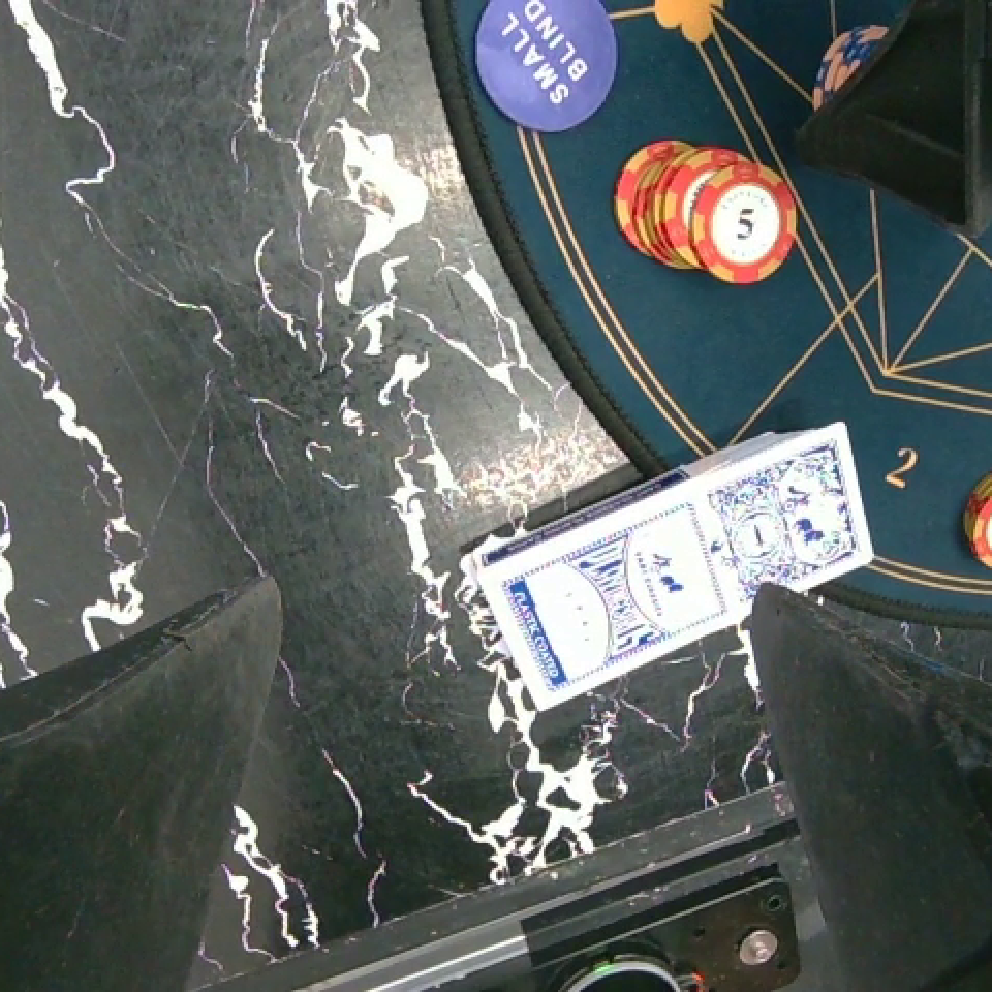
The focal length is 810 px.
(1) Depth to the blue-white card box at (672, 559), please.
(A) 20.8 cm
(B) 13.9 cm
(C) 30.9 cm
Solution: (C) 30.9 cm
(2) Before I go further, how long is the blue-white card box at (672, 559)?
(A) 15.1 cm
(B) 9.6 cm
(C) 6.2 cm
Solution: (A) 15.1 cm
